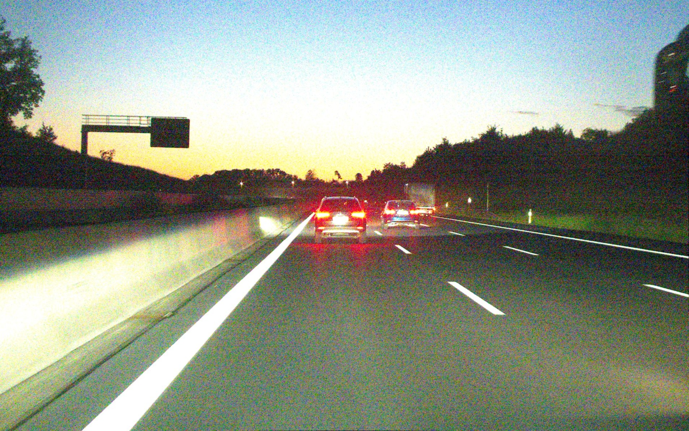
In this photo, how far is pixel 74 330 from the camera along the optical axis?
1210 cm

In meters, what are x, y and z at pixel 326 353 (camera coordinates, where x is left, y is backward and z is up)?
(0.15, -12.14, -1.40)

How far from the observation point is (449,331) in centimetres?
1414

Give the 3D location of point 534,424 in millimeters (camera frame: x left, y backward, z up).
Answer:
(-1302, -8342, -1438)

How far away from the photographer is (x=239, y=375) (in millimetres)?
10491

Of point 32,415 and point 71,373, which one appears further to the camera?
point 71,373

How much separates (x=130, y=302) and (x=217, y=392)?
6091 mm

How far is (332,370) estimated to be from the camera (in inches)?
428

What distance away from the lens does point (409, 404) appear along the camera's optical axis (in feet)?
29.9

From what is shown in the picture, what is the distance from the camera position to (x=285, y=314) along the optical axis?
52.7 ft

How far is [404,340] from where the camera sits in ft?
43.2

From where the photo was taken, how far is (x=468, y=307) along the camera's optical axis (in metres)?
17.1

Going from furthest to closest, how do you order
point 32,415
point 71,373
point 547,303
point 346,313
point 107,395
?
1. point 547,303
2. point 346,313
3. point 71,373
4. point 107,395
5. point 32,415

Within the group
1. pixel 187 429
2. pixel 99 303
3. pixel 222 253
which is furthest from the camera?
pixel 222 253

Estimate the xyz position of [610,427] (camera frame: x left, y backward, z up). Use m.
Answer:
(-1.80, -8.23, -1.44)

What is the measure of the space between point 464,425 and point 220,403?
1.88 meters

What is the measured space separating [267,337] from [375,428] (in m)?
5.23

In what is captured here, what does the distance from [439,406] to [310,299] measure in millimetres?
9382

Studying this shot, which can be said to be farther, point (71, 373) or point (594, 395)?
point (71, 373)

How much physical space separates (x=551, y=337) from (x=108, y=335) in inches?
193

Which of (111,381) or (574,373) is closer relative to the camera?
(111,381)

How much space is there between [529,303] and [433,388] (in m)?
8.11

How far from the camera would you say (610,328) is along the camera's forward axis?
48.1ft
